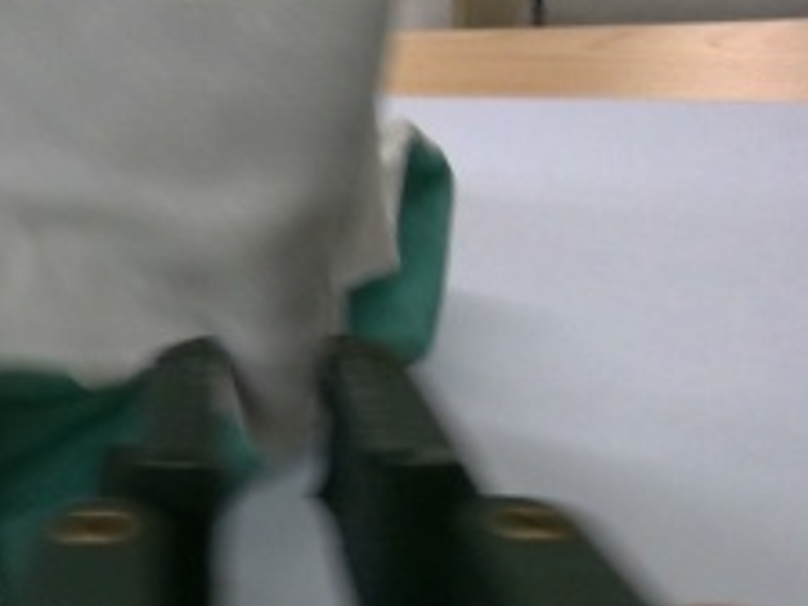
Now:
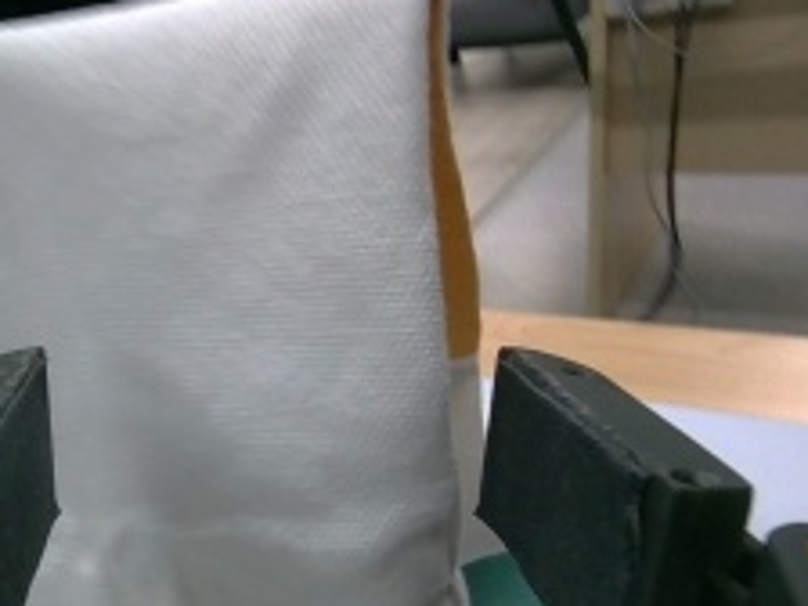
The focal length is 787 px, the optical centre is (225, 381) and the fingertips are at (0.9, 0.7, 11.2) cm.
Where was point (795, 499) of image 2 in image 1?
[674, 174]
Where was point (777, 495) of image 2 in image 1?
[656, 173]
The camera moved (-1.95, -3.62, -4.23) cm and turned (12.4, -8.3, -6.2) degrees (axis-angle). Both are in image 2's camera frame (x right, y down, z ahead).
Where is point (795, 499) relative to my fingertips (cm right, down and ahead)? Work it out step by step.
In image 1: (674, 174)
Lens distortion: small
With the camera's turn undone = (674, 174) rotated by (-12.4, 8.3, 6.2) degrees = (837, 396)
Disparity in y = 396 - 499 = -103 px
Pixels from centre = 396 - 381 = 15 px
Depth = (focal length * move down - pixels from centre * move ahead) / disparity = (787 * (-3.62) - 15 * (-4.23)) / (-103) = (-2848.94 - (-63.45)) / (-103) = -2785.49 / (-103) = 27.0 cm
Right of the camera ~ 19.8 cm
Down from the camera ~ 4.1 cm
Offset = (right, down, depth) - fingertips = (19.8, 4.1, 27.0) - (0.9, 0.7, 11.2) = (18.9, 3.4, 15.8) cm
Would the fingertips close on that exact spot? no
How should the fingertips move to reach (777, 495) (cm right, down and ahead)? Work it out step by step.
In image 1: (656, 173)
Lens distortion: small
With the camera's turn undone = (656, 173) rotated by (-12.4, 8.3, 6.2) degrees = (816, 393)
Disparity in y = 393 - 495 = -102 px
Pixels from centre = 393 - 381 = 12 px
Depth = (focal length * move down - pixels from centre * move ahead) / disparity = (787 * (-3.62) - 12 * (-4.23)) / (-102) = (-2848.94 - (-50.76)) / (-102) = -2798.18 / (-102) = 27.4 cm
Right of the camera ~ 19.4 cm
Down from the camera ~ 4.1 cm
Offset = (right, down, depth) - fingertips = (19.4, 4.1, 27.4) - (0.9, 0.7, 11.2) = (18.5, 3.4, 16.2) cm
Would the fingertips close on that exact spot? no
